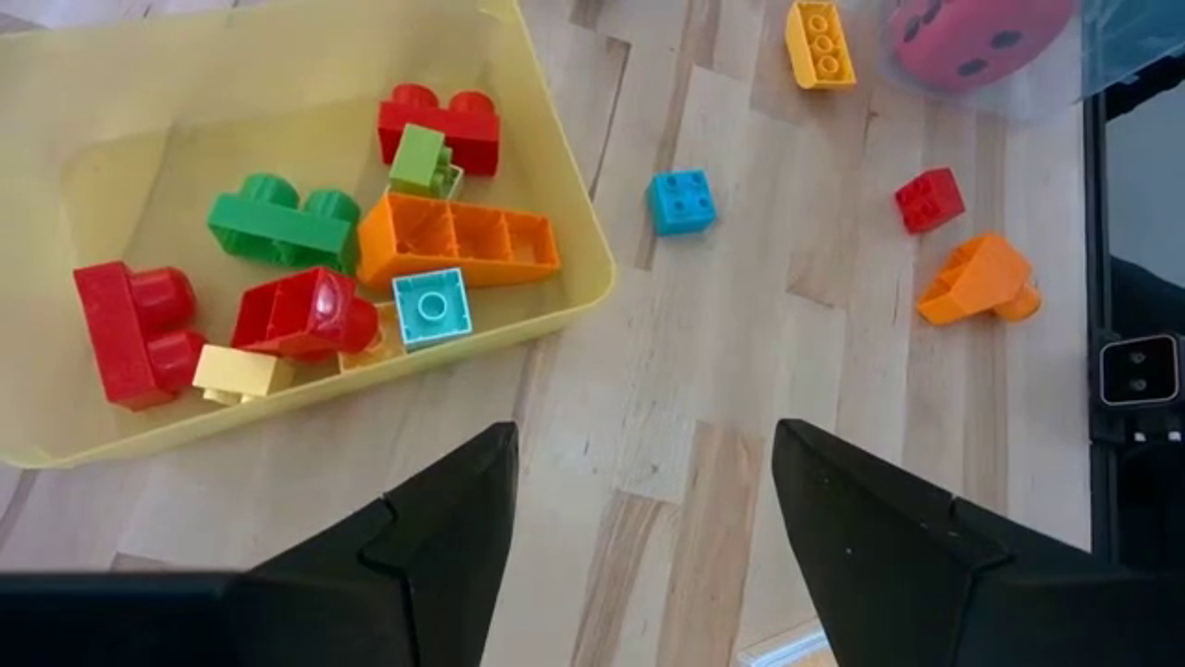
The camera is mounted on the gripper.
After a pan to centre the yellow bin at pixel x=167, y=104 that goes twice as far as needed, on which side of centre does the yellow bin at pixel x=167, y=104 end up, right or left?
Right.
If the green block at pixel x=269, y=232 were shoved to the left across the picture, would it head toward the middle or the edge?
The edge.
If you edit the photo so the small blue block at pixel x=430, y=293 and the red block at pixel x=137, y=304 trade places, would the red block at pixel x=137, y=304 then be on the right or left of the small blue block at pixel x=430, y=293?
Right.
